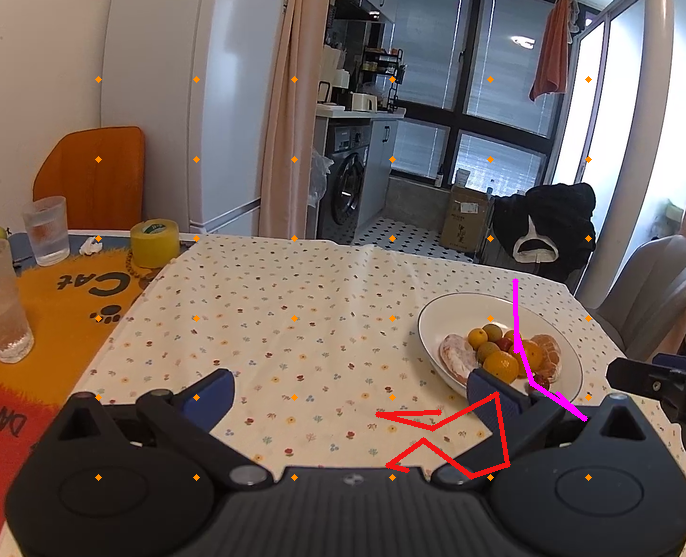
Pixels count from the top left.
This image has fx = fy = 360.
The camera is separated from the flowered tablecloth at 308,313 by 1.4 feet.
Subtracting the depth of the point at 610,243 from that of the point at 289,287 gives -2.1 feet.
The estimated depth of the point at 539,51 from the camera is 6.6 feet.
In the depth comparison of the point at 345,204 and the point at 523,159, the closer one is the point at 345,204.
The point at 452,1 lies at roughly 7.0 feet from the camera.
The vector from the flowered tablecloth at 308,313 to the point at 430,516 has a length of 1.3 feet.
